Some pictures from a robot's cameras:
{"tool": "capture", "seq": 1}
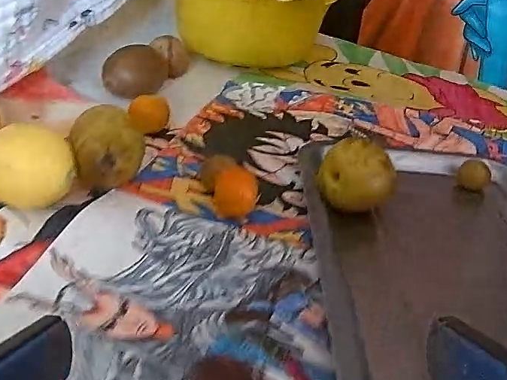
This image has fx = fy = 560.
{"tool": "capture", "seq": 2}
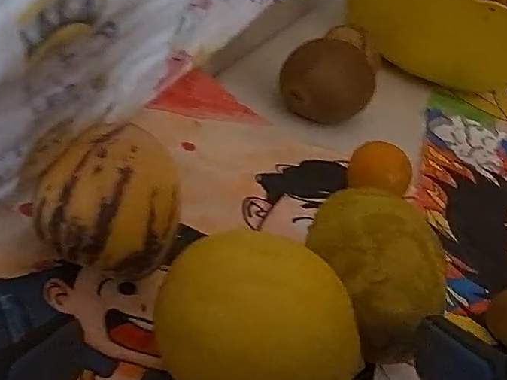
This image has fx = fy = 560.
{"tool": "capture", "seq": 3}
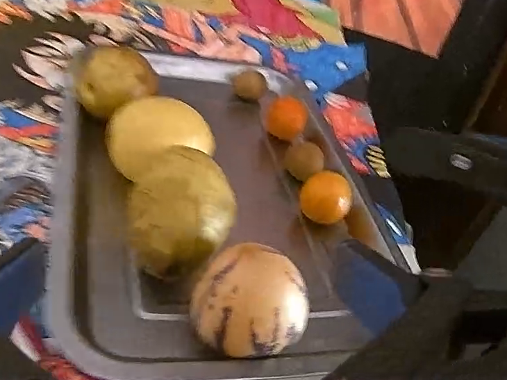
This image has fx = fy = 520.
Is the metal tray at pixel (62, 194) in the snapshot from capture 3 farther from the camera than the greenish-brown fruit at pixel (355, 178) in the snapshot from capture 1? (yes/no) No.
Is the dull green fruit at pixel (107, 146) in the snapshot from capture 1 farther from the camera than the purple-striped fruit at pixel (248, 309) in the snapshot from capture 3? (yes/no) Yes.
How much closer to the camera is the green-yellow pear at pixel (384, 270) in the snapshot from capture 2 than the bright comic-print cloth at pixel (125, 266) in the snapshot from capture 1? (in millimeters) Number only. 122
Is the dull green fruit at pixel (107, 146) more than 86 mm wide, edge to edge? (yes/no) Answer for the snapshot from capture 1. No.
